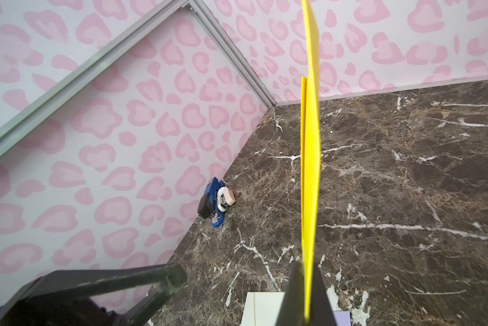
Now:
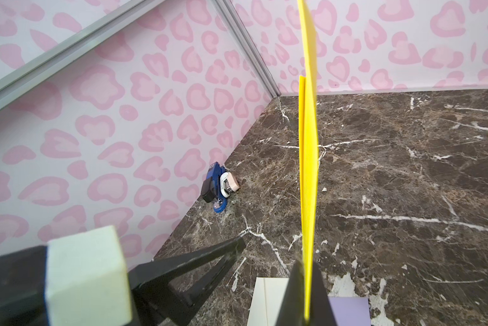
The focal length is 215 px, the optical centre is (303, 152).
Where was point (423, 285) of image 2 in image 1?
[405, 298]
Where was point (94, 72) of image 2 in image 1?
[92, 105]
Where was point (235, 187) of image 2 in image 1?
[231, 201]
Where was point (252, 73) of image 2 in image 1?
[245, 87]
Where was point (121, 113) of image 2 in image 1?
[120, 140]
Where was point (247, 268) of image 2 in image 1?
[239, 283]
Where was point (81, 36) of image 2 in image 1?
[76, 74]
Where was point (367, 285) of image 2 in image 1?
[350, 298]
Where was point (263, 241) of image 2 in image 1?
[255, 254]
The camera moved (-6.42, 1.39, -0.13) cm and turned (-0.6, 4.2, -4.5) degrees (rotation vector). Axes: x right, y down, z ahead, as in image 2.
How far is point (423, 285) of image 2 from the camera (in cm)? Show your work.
Same point in image 1: (405, 298)
Lens distortion: small, but non-square pixels can throw off triangulation
Depth ≈ 28.6 cm
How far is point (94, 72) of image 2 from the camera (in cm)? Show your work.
Same point in image 1: (92, 105)
Lens distortion: small, but non-square pixels can throw off triangulation
Depth ≈ 45.7 cm
